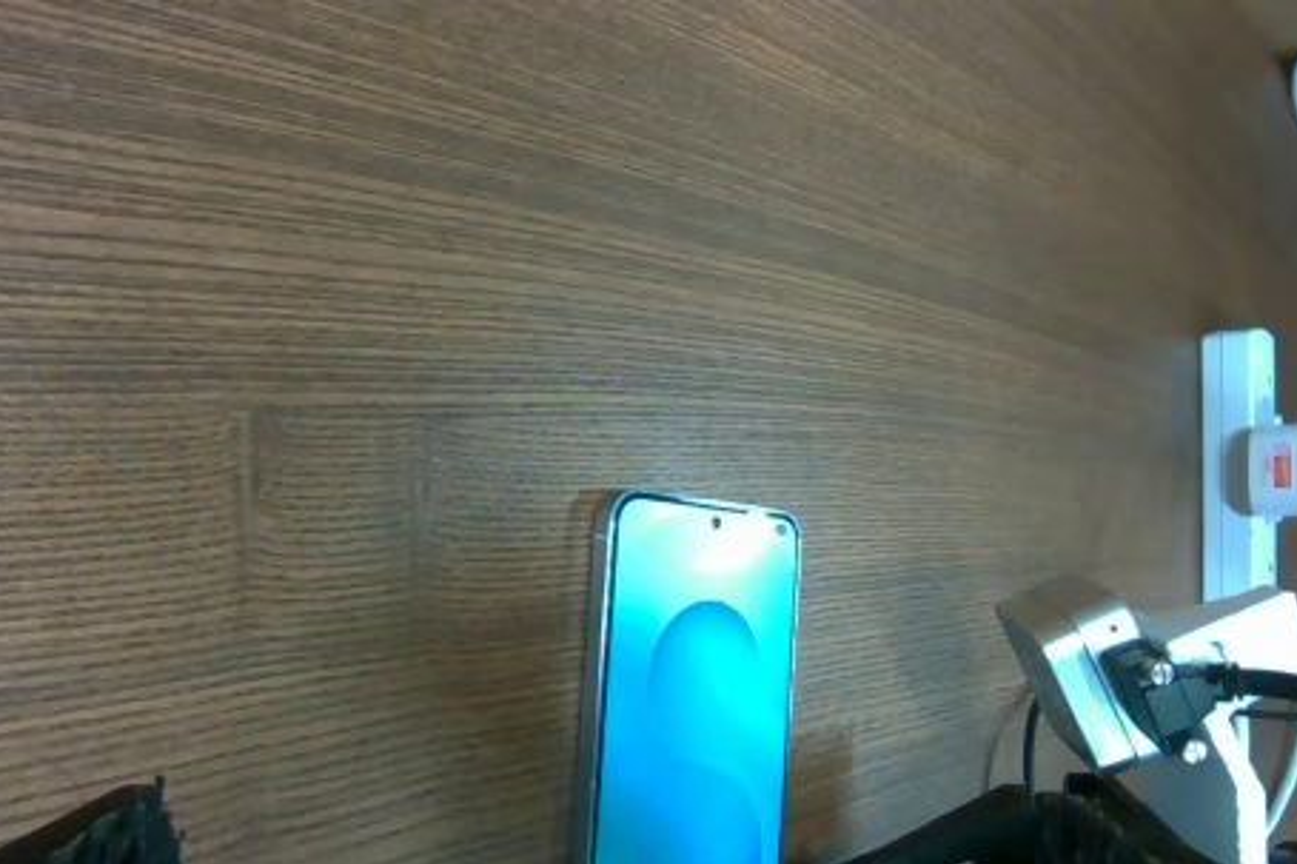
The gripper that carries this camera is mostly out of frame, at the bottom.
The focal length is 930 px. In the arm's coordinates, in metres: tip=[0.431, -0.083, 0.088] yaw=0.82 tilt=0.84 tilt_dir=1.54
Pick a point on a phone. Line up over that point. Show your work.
Phone: pixel (696, 574)
Going straight down, the gripper lands at: (268, 714)
Gap right in the image ≈ 0.106 m
Gap up in the image ≈ 0.027 m
Image right, in the arm's axes = (cos(yaw), sin(yaw)) = (cos(0.82), sin(0.82)) = (0.682, 0.731)
Image up, in the arm's axes = (-sin(yaw), cos(yaw)) = (-0.731, 0.682)
Move = gap right * image right + gap up * image up = 0.106 * (0.682, 0.731) + 0.027 * (-0.731, 0.682) = (0.053, 0.096) m
Target = tip + move = (0.431, -0.083) + (0.053, 0.096) = (0.484, 0.013) m
Length of the move = sqrt(0.053^2 + 0.096^2) = 0.110 m
Already lined up (within 0.02 m)? 0.110 >= 0.02, so no
